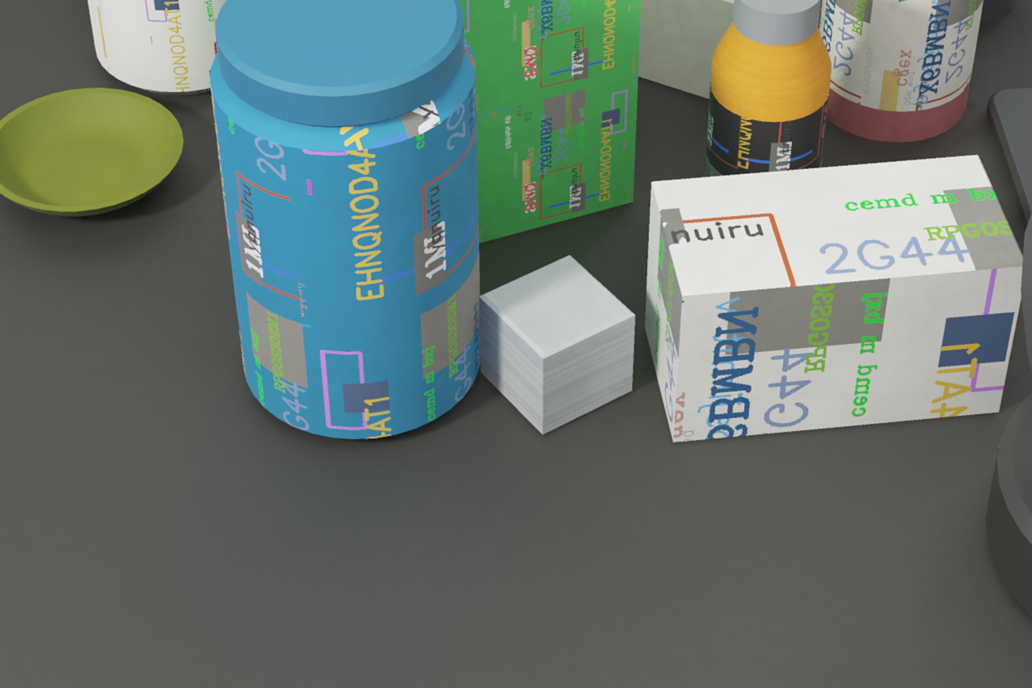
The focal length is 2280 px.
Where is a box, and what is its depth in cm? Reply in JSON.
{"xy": [830, 296], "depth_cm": 73.2}
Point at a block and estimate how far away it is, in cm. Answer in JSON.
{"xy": [556, 343], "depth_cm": 75.0}
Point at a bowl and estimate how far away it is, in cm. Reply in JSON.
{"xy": [86, 151], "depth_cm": 88.2}
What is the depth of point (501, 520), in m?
0.744
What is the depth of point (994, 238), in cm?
74.3
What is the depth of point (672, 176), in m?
0.875
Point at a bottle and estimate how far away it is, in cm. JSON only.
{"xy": [768, 90], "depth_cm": 79.3}
